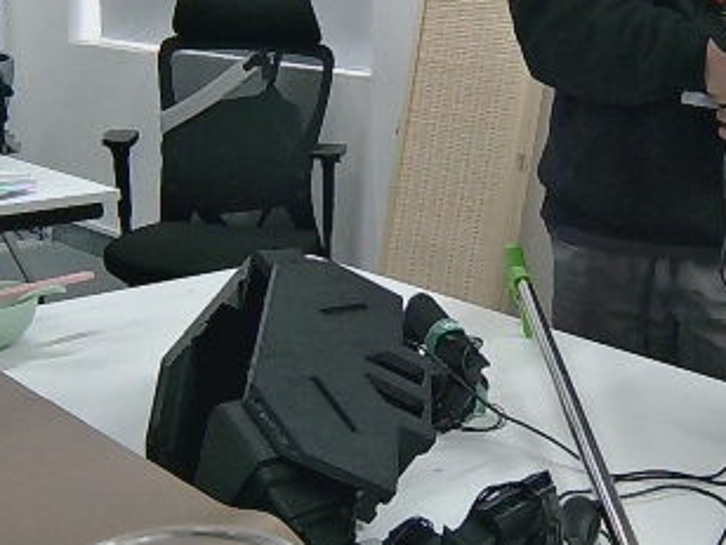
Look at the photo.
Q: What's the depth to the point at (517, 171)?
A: About 262.3 centimetres.
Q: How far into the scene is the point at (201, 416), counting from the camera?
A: About 83.4 centimetres.
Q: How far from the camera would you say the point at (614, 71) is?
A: About 123.8 centimetres.
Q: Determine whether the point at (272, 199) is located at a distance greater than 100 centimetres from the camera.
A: Yes.
